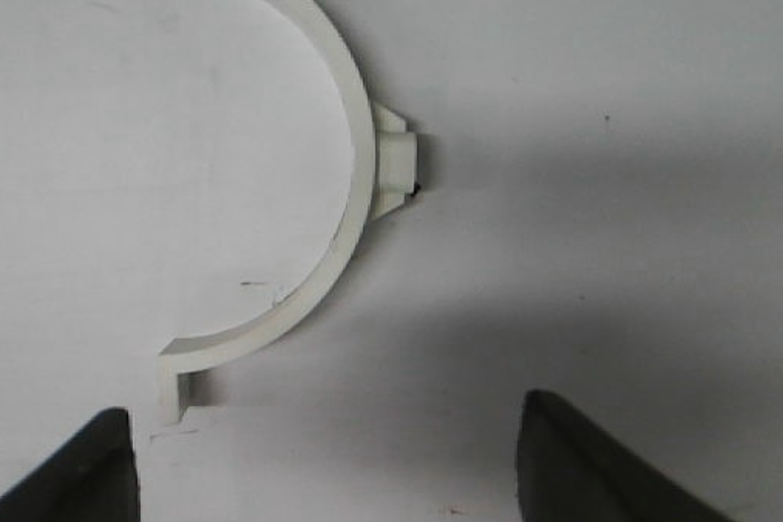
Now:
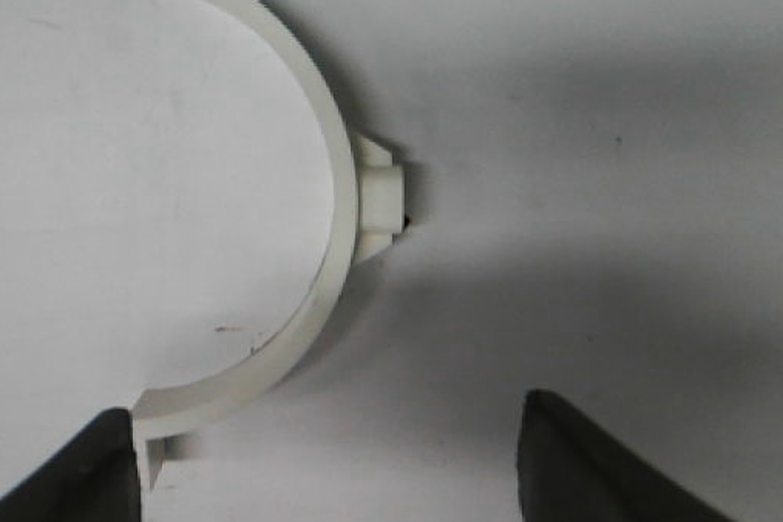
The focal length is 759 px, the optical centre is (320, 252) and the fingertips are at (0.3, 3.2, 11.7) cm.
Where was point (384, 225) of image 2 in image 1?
[398, 185]
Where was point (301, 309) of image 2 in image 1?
[320, 266]
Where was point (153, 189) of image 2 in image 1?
[189, 155]
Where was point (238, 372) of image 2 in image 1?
[260, 322]
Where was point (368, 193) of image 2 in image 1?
[384, 156]
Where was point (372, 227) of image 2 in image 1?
[388, 186]
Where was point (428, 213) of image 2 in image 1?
[436, 181]
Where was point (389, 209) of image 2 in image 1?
[403, 171]
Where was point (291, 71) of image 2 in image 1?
[319, 52]
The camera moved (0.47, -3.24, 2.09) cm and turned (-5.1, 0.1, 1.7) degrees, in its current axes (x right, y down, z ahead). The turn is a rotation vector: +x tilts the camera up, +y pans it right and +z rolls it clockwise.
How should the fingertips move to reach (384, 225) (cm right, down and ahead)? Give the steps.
In image 1: (398, 185)
Lens distortion: small
With the camera's turn undone = (398, 185) rotated by (5.1, -0.1, -1.7) degrees = (395, 114)
Disparity in y = 114 − 225 = -111 px
Pixels from centre = 114 − 252 = -138 px
Depth = (focal length × move down − pixels from centre × move ahead) ÷ disparity = (759 × (-3.24) − (-138) × 2.09) ÷ (-111) = (-2459.16 − (-288.42)) ÷ (-111) = -2170.74 ÷ (-111) = 19.6 cm
Right of the camera = (x − centre x) × depth ÷ focal length = (384 − 320) × 19.6 ÷ 759 = 1.7 cm
Down from the camera = (y − centre y) × depth ÷ focal length = (225 − 252) × 19.6 ÷ 759 = -0.7 cm
Offset = (right, down, depth) − fingertips = (1.7, -0.7, 19.6) − (0.3, 3.2, 11.7) = (1.4, -3.9, 7.9) cm
If I closed now, would that point be between the fingertips? no
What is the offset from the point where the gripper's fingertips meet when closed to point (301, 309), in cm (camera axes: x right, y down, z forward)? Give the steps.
In image 1: (320, 266)
Lens distortion: small
With the camera's turn undone = (320, 266) rotated by (5.1, -0.1, -1.7) degrees = (318, 198)
Disparity in y = 198 − 309 = -111 px
Pixels from centre = 198 − 252 = -54 px
Depth = (focal length × move down − pixels from centre × move ahead) ÷ disparity = (759 × (-3.24) − (-54) × 2.09) ÷ (-111) = (-2459.16 − (-112.86)) ÷ (-111) = -2346.3 ÷ (-111) = 21.1 cm
Right of the camera = (x − centre x) × depth ÷ focal length = (301 − 320) × 21.1 ÷ 759 = -0.5 cm
Down from the camera = (y − centre y) × depth ÷ focal length = (309 − 252) × 21.1 ÷ 759 = 1.6 cm
Offset = (right, down, depth) − fingertips = (-0.5, 1.6, 21.1) − (0.3, 3.2, 11.7) = (-0.8, -1.6, 9.4) cm
If I closed now, would that point be between the fingertips? no
